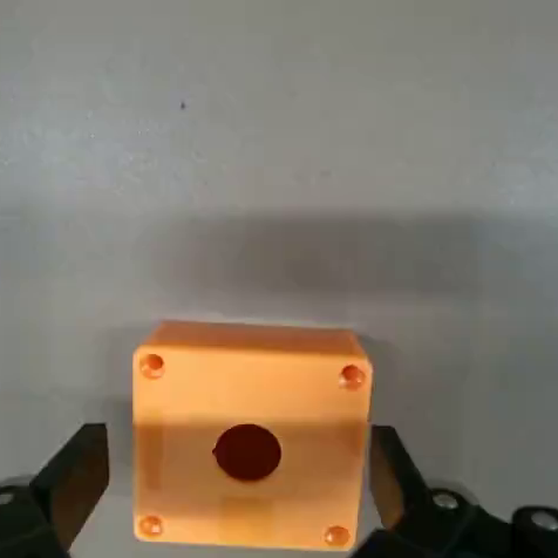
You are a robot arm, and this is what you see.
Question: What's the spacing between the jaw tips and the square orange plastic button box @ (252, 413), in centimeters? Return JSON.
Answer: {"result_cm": 1.3}

